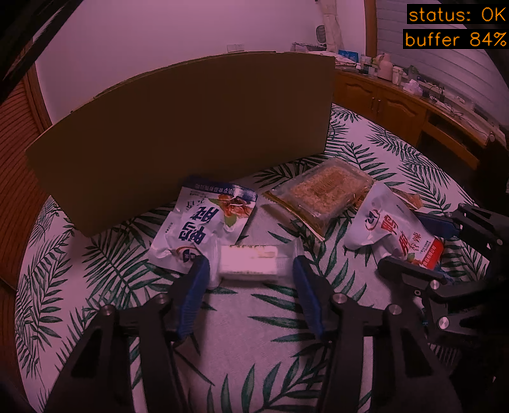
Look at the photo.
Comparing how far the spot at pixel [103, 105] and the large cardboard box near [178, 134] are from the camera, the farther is the large cardboard box near [178, 134].
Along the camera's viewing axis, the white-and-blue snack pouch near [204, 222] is 14.2cm out.
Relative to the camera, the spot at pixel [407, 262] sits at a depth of 9.8cm.
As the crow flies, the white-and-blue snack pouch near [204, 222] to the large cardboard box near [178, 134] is 7.4cm.
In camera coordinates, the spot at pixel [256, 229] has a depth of 15.8cm.
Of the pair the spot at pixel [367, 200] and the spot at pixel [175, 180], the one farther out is the spot at pixel [175, 180].
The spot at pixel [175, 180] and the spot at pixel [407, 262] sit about 20.2cm from each other.
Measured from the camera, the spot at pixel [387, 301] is 10.2cm away.
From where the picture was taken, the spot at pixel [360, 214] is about 14.2cm away.
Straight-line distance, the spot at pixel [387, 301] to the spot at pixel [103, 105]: 24.5cm.
